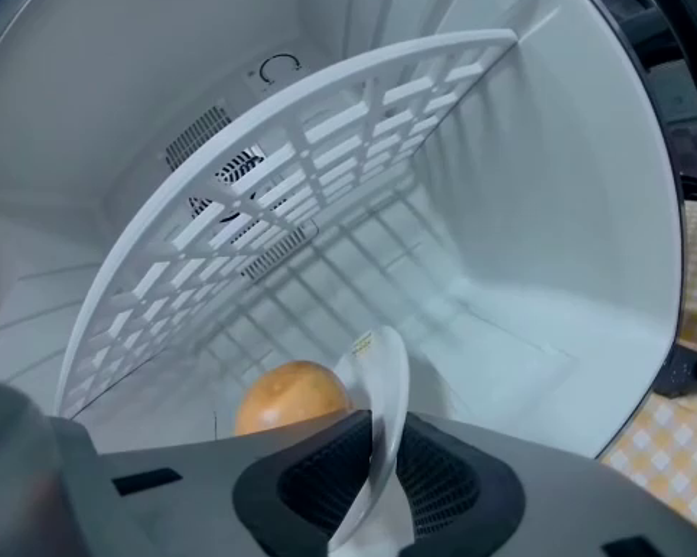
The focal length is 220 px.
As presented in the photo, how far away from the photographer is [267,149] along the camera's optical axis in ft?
0.730

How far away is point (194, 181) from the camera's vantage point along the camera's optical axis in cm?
6.1

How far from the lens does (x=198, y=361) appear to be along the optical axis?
0.248 m

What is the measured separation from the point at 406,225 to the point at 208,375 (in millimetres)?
309

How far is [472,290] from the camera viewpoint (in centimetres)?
22.3

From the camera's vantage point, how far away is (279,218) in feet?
0.500

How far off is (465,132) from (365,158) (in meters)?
0.072

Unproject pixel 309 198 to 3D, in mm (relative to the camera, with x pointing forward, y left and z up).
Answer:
(156, 28, 57)

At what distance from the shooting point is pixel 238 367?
0.251 meters

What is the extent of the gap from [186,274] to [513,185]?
212 millimetres

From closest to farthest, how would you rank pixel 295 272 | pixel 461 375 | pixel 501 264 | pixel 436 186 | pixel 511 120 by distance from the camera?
pixel 511 120 < pixel 461 375 < pixel 501 264 < pixel 436 186 < pixel 295 272

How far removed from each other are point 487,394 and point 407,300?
0.481ft

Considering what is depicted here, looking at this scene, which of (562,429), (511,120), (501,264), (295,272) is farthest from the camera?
(295,272)

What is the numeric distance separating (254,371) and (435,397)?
21.7 centimetres

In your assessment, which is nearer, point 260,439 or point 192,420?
point 260,439

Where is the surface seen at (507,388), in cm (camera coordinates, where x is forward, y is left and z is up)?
(10.3, -9.8, -6.7)

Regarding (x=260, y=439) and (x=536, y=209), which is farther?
(x=536, y=209)

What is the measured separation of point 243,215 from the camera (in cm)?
11.7

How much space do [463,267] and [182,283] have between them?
0.870ft

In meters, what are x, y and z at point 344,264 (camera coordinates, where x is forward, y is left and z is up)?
(0.242, 0.005, 0.015)

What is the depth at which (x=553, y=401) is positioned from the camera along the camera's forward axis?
7.5 centimetres

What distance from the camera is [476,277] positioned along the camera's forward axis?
8.73 inches
